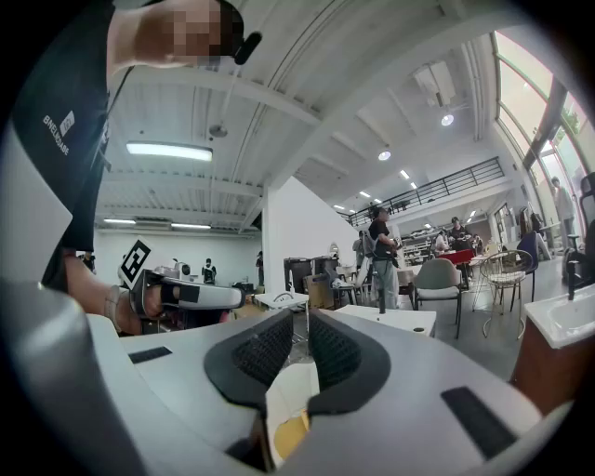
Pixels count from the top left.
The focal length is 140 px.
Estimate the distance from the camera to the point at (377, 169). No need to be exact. The camera is 17ft from the point at (377, 169).
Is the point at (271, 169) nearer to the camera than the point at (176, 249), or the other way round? The point at (271, 169) is nearer the lens.
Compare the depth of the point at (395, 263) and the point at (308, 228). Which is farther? The point at (308, 228) is deeper.
